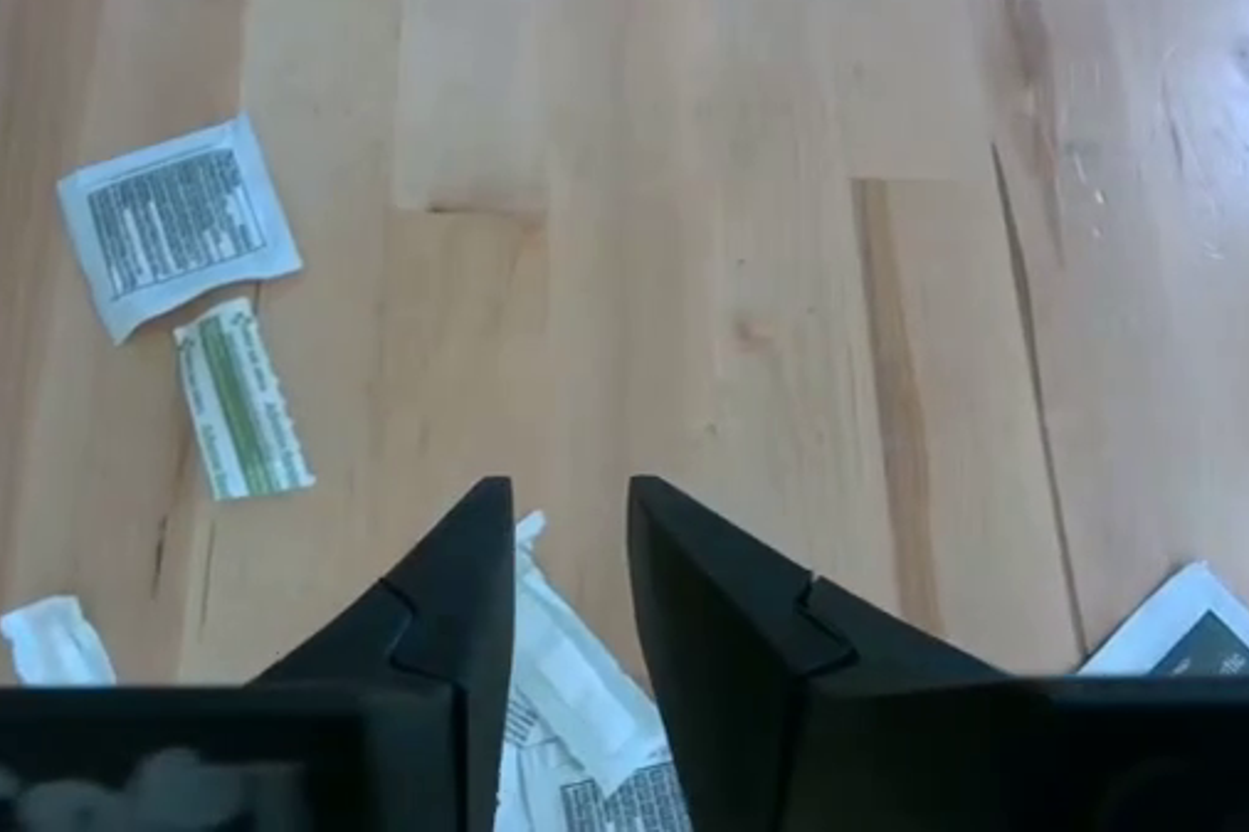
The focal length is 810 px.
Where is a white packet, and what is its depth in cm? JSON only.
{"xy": [561, 667], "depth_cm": 19.2}
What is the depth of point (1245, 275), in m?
0.224
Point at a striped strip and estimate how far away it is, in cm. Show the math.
Pixel: (243, 406)
Opposite edges: (202, 317), (265, 494)
Span in the image = √((265 - 202)² + (494 - 317)²) = 188 px
Real span ≈ 5.1 cm
Distance from the camera = focal length × real span / span in the image = 810 × 5.1 / 188 = 22.0 cm
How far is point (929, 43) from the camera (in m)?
0.242
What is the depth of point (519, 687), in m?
0.190
